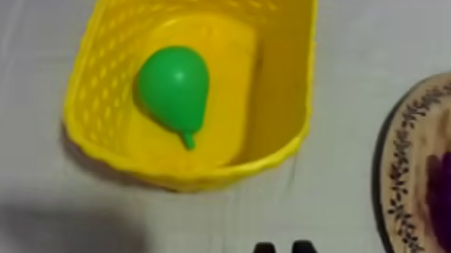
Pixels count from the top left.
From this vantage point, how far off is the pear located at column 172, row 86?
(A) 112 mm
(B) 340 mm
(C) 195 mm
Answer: (B)
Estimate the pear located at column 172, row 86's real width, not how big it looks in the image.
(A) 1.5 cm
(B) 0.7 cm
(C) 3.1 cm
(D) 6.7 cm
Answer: (D)
